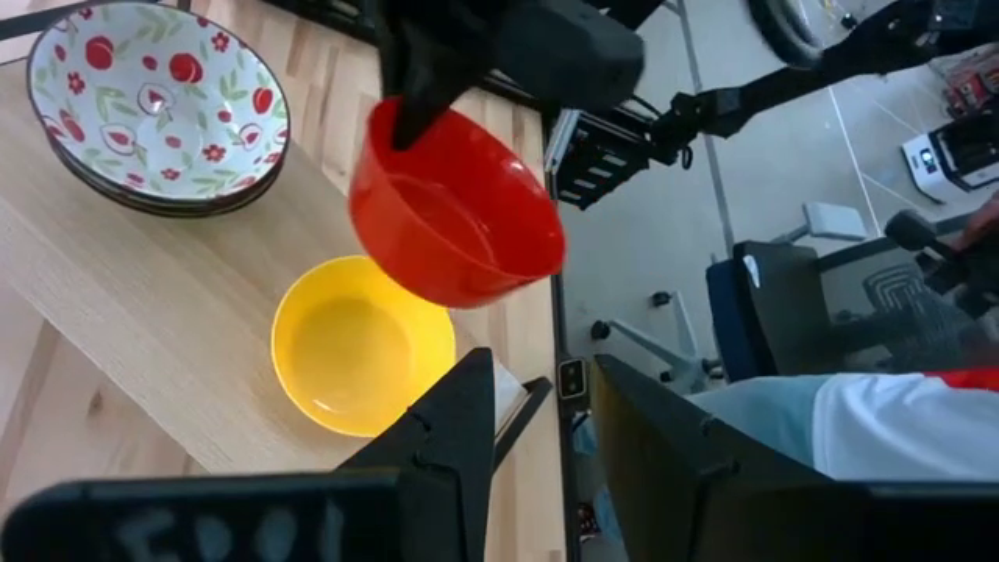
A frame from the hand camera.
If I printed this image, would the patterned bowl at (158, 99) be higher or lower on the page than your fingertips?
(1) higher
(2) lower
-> (1) higher
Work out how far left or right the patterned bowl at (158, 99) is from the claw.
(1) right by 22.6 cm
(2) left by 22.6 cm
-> (2) left by 22.6 cm
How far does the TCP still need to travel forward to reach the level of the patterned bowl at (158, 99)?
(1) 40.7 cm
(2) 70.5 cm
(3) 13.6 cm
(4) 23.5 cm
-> (4) 23.5 cm
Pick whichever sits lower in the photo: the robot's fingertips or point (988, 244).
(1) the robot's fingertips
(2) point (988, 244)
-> (1) the robot's fingertips
